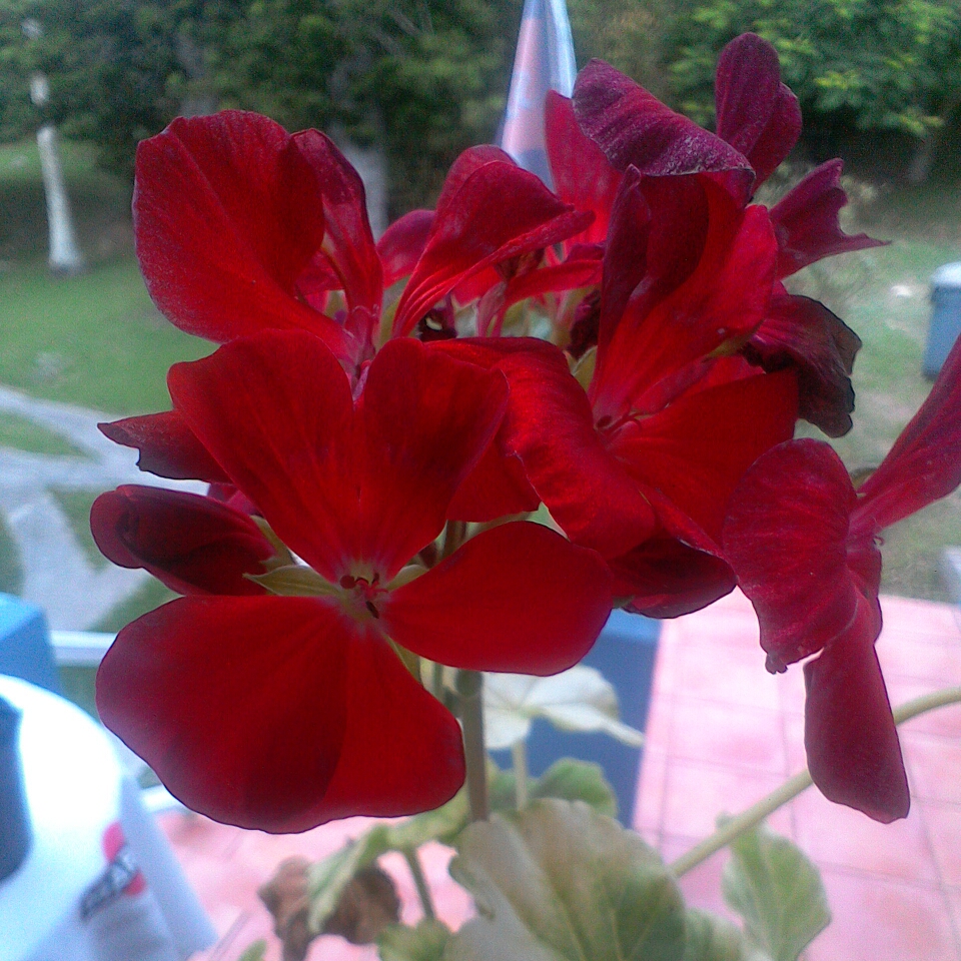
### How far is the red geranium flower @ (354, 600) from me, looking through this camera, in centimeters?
11.9cm

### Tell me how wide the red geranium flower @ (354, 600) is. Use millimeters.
44mm

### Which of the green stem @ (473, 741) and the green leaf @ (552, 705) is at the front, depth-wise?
the green stem

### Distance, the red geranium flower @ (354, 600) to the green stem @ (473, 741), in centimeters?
3.9cm

